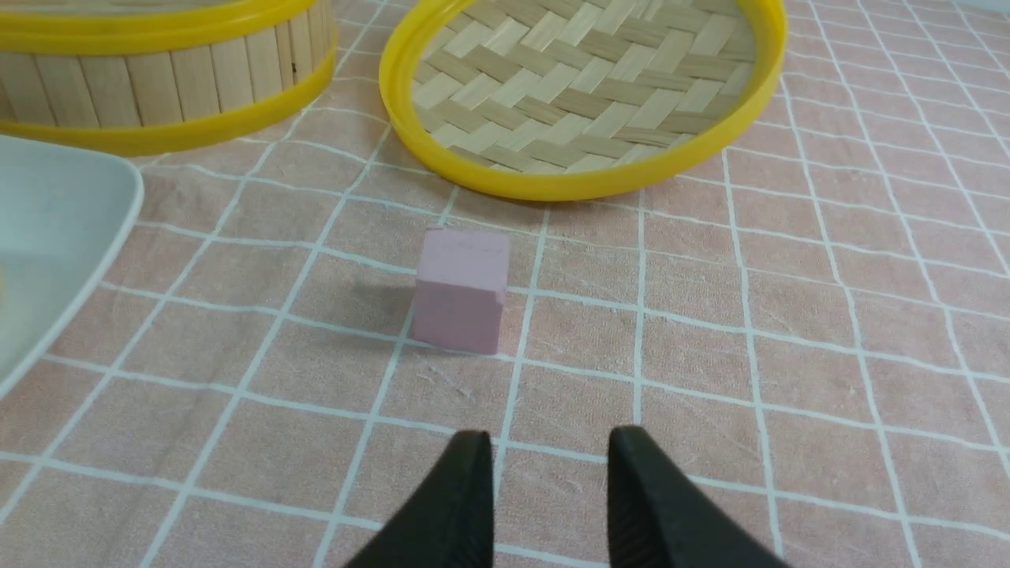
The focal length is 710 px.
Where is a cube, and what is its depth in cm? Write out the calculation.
Pixel: (461, 285)
Endpoints: (451, 349), (468, 231)
Apparent span = sqrt((468 - 451)**2 + (349 - 231)**2) = 119 px
Physical span ~ 4.7 cm
Depth = focal length * physical span / apparent span = 710 * 4.7 / 119 = 28.0 cm
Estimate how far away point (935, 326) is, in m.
0.328
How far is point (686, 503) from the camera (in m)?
0.089
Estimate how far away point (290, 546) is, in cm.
21.9
